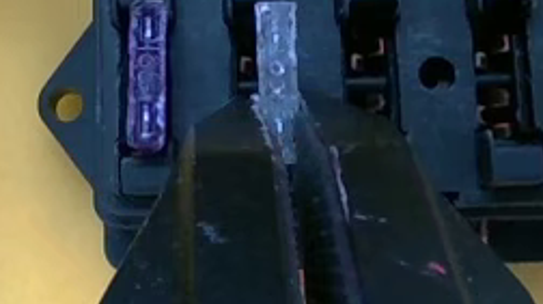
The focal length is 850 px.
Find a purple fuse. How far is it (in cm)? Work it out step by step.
Pixel: (147, 26)
Edge pixels: (146, 1), (146, 154)
Apparent span = 154 − 1 = 153 px
Real span ≈ 2.0 cm
Distance from the camera = focal length × real span / apparent span = 850 × 2.0 / 153 = 11.1 cm
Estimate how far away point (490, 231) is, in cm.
12.3
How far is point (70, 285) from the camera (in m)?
0.130
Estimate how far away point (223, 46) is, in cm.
11.1
